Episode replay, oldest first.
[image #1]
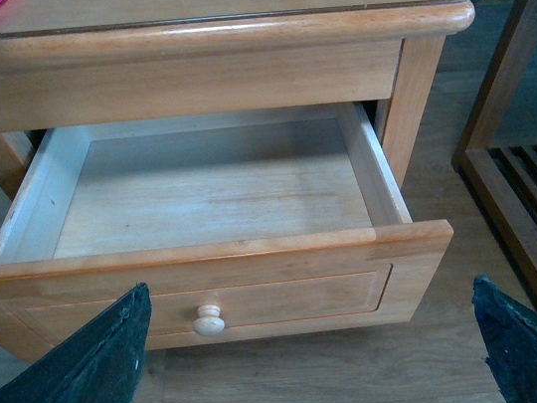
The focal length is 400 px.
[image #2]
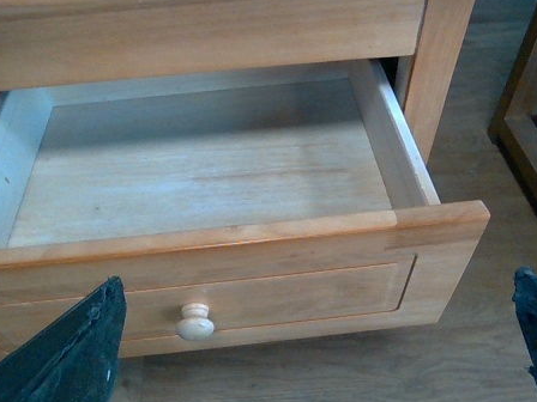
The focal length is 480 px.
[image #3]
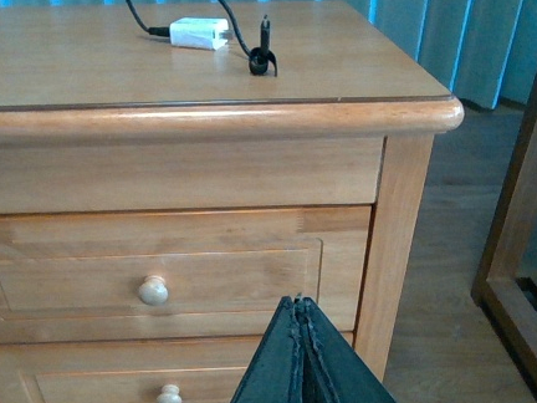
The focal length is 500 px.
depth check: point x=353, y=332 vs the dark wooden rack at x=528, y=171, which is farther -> the dark wooden rack at x=528, y=171
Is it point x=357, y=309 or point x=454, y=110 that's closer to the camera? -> point x=454, y=110
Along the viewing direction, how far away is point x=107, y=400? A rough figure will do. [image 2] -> 0.09 metres
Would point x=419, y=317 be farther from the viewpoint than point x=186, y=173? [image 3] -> yes
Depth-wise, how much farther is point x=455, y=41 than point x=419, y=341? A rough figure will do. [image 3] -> 0.60 metres
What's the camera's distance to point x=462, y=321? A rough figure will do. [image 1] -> 0.65 metres
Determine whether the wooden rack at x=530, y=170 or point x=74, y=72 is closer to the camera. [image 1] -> point x=74, y=72
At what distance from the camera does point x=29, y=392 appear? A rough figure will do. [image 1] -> 0.06 metres
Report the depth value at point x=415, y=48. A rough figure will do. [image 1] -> 0.35 metres
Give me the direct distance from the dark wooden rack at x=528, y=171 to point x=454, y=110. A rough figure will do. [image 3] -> 0.44 metres
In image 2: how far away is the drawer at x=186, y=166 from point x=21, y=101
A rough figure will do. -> 0.17 metres
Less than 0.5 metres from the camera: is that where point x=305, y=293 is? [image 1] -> yes
